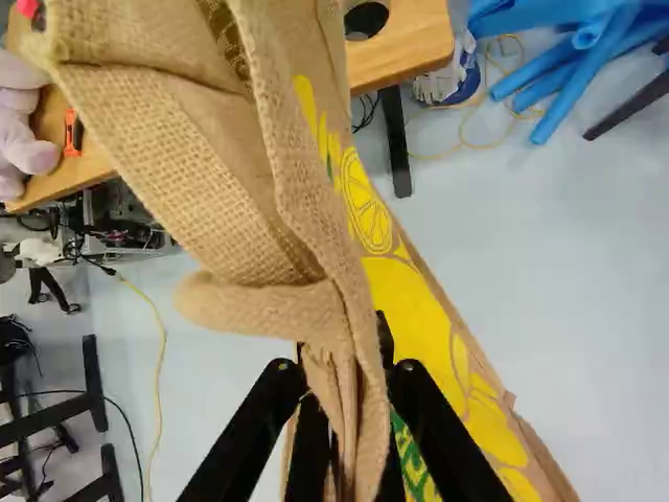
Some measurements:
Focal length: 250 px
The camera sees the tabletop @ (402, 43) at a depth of 13.5 in.
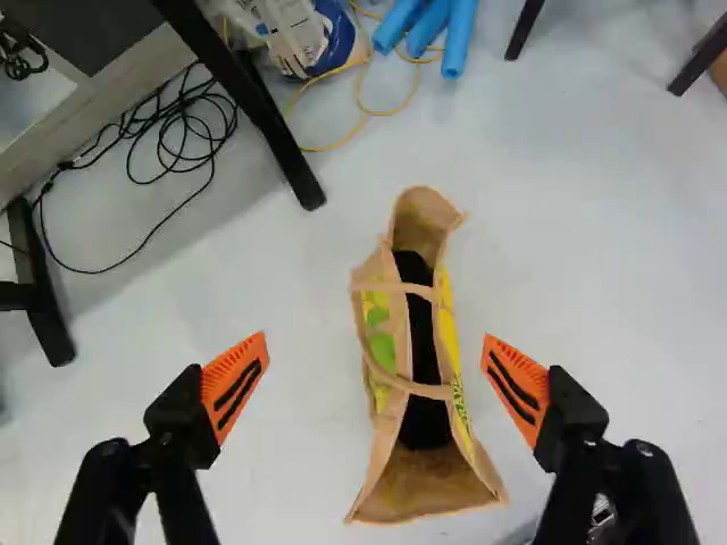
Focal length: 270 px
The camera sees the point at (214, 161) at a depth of 31.4 in.
